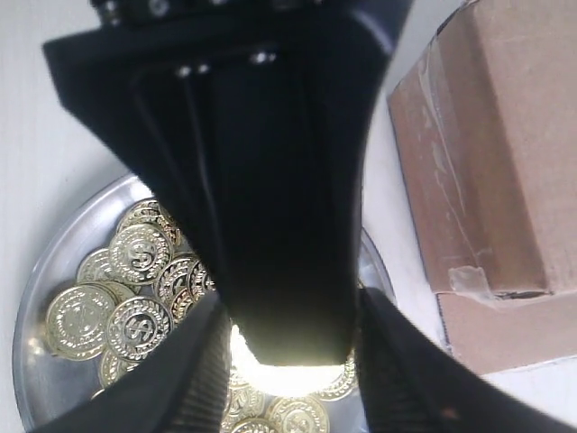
camera to point (498, 282) distance pls
Tell me briefly.
8.0 inches from the camera.

camera to point (545, 95) distance pls
Tell me briefly.
7.4 inches from the camera.

camera to point (44, 336) distance pls
Tell me briefly.
9.0 inches from the camera.

camera to point (536, 256) distance pls
Tell me briefly.
7.0 inches from the camera.

